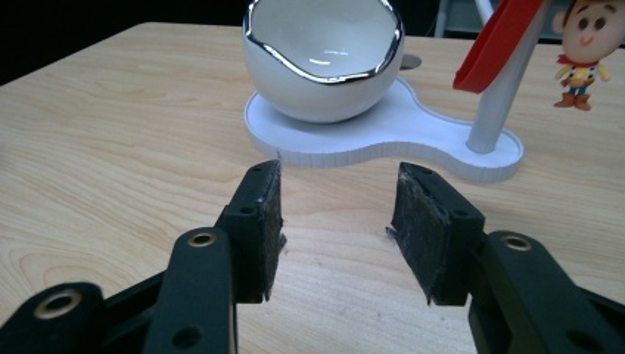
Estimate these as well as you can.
The real-world distance between the white post seen at (496, 101) and the white egg-shaped bowl seen at (323, 56) is approximately 6.5 inches.
The real-world distance between pixel (252, 185) and pixel (316, 232) is approximately 5.3 inches.
The real-world distance between pixel (214, 263) and pixel (133, 204) is approximately 9.1 inches.
The real-world distance between pixel (465, 15) and pixel (226, 81) is approximately 54.6 inches.
Seen from the camera, the white post seen at (496, 101) lies at a depth of 8.3 inches.
The camera sees the white egg-shaped bowl seen at (323, 56) at a depth of 12.3 inches.
In camera coordinates, pixel (133, 204) has a depth of 10.2 inches.
